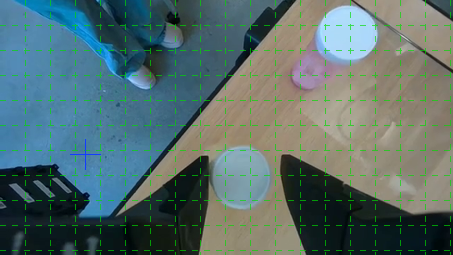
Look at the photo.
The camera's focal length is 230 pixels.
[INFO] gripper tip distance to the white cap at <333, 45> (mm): 65
